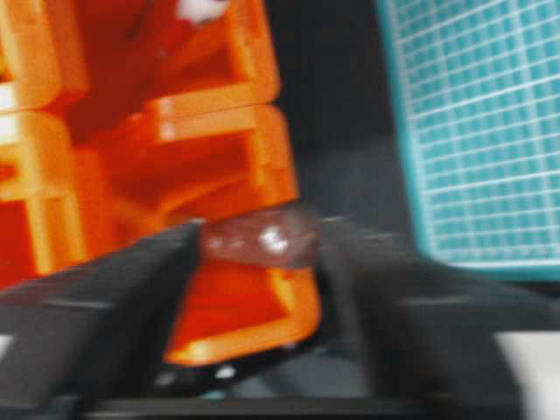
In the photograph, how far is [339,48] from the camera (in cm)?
40.9

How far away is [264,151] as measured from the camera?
0.249 metres

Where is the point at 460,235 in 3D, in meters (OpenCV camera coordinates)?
(0.121, 0.019, 0.352)

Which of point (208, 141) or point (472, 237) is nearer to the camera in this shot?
point (208, 141)

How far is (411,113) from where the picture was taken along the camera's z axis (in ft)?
1.209

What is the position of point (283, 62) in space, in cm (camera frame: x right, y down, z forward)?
(1.1, -11.8, 45.5)

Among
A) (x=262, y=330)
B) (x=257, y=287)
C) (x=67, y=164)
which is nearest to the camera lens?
(x=67, y=164)

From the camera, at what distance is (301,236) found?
0.195 metres

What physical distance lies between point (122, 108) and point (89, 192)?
16.3 cm

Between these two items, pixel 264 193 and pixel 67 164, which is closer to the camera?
pixel 67 164

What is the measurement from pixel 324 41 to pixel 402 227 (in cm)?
15.2

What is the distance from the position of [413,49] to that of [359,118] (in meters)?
0.064

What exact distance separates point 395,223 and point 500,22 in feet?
0.478

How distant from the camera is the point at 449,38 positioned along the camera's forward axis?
1.115 feet

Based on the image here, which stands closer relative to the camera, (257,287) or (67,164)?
(67,164)

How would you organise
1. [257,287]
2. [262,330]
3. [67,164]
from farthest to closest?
[257,287]
[262,330]
[67,164]

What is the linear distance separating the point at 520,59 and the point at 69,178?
0.249 metres

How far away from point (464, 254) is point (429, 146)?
0.238 feet

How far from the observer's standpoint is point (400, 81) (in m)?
0.372

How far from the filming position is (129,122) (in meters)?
0.257

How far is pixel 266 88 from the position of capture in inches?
9.87

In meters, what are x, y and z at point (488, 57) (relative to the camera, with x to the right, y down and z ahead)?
(0.127, -0.087, 0.322)

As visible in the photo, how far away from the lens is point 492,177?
33.0 centimetres
